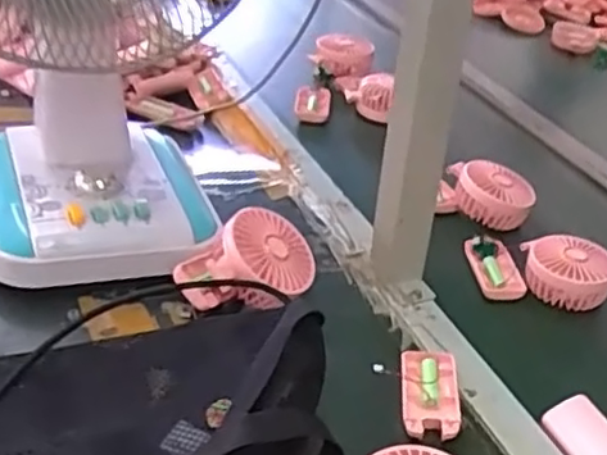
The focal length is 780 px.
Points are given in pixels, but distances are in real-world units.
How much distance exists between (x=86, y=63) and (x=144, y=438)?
0.31 metres

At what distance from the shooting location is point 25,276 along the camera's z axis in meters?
0.69

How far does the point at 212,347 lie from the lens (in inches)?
21.56

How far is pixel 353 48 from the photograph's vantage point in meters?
1.16

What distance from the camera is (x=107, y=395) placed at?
52.6cm

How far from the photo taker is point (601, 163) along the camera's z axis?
1043 mm

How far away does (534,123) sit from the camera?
1113mm

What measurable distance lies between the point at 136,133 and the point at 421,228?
0.33 metres

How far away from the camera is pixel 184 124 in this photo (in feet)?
3.36

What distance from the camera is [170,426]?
509mm

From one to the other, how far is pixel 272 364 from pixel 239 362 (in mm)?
48

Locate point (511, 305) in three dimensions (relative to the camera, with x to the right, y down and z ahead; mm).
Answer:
(202, 76, 738)

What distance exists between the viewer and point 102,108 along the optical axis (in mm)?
1031

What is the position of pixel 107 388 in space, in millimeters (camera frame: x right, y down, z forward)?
(-128, 108, 529)

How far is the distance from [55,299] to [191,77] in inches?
18.96

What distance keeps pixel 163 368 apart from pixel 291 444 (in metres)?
0.11

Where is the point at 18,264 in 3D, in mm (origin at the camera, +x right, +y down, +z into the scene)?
(-229, 34, 680)

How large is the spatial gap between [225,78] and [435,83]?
22.51 inches
